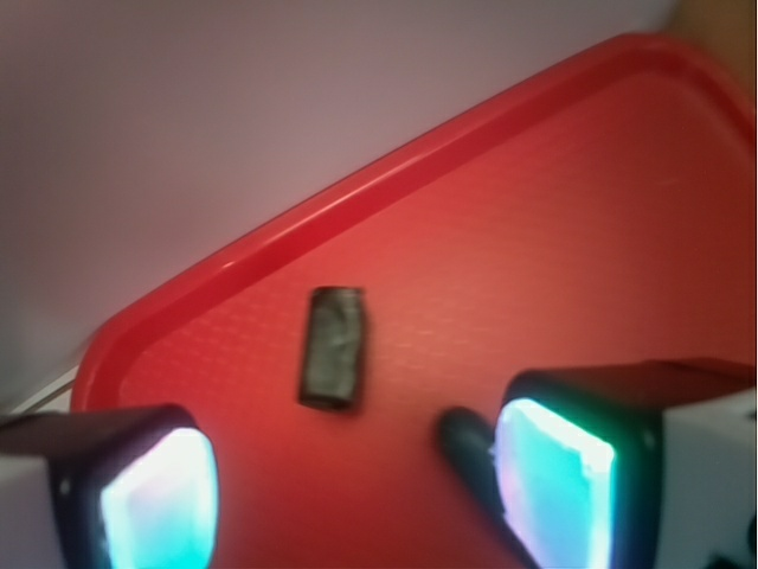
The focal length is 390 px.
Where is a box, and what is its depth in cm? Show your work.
Location: (333, 346)
Opposite edges: (329, 411), (340, 287)
Apparent span = sqrt((340 - 329)**2 + (411 - 287)**2) = 124 px
True span ~ 4.9 cm
Distance from the camera = focal length * true span / apparent span = 390 * 4.9 / 124 = 15.4 cm
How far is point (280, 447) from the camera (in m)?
0.18
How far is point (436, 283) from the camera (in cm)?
19.5
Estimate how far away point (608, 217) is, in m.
0.19
